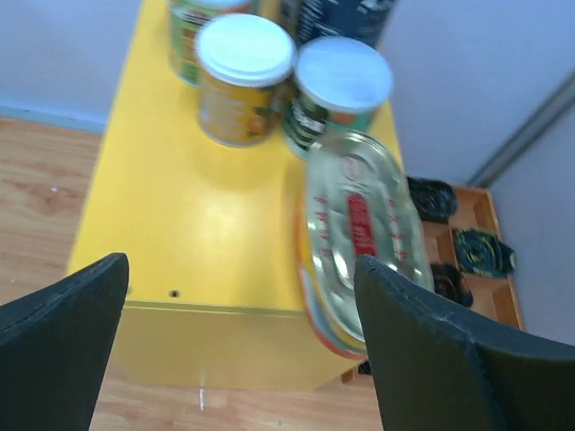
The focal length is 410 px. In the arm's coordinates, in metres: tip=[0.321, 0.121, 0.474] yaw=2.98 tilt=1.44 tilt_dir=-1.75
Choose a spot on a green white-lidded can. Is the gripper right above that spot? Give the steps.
Green white-lidded can: pixel (341, 76)
Where the gripper would land: (209, 417)
Gap right in the picture ≈ 0.067 m
Gap up in the picture ≈ 0.161 m
Picture right, in the arm's axes = (cos(yaw), sin(yaw)) = (cos(2.98), sin(2.98)) = (-0.987, 0.161)
Picture up, in the arm's axes = (-sin(yaw), cos(yaw)) = (-0.161, -0.987)
Move = gap right × picture right + gap up × picture up = 0.067 × (-0.987, 0.161) + 0.161 × (-0.161, -0.987) = (-0.092, -0.148) m
Goal = tip + move = (0.321, 0.121) + (-0.092, -0.148) = (0.229, -0.027) m
Distance to move = √((-0.092)² + (-0.148)²) = 0.174 m
Lined up (within 0.02 m)? 0.174 ≥ 0.02, so no
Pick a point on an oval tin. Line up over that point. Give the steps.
Oval tin: pixel (360, 211)
Where the gripper would land: (209, 417)
Gap right in the picture ≈ 0.080 m
Gap up in the picture ≈ 0.075 m
Picture right, in the arm's axes = (cos(yaw), sin(yaw)) = (cos(2.98), sin(2.98)) = (-0.987, 0.161)
Picture up, in the arm's axes = (-sin(yaw), cos(yaw)) = (-0.161, -0.987)
Move = gap right × picture right + gap up × picture up = 0.080 × (-0.987, 0.161) + 0.075 × (-0.161, -0.987) = (-0.091, -0.061) m
Goal = tip + move = (0.321, 0.121) + (-0.091, -0.061) = (0.230, 0.060) m
Distance to move = √((-0.091)² + (-0.061)²) = 0.110 m
Already lined up (within 0.02 m)? 0.110 ≥ 0.02, so no
